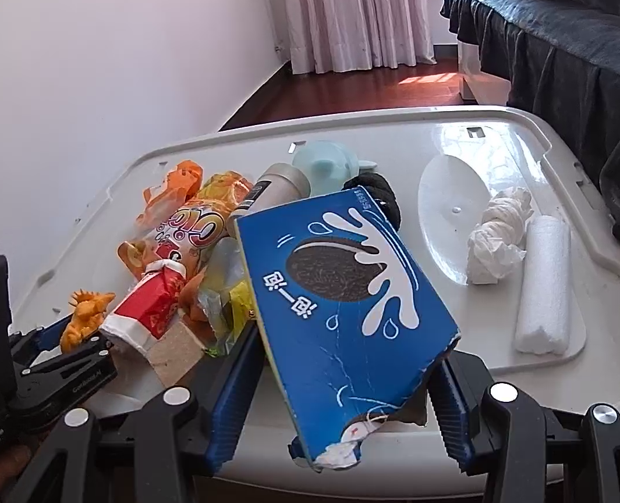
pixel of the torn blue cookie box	x=344, y=301
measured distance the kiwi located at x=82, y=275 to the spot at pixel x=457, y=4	Not in frame.
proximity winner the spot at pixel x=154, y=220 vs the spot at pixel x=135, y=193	The spot at pixel x=154, y=220.
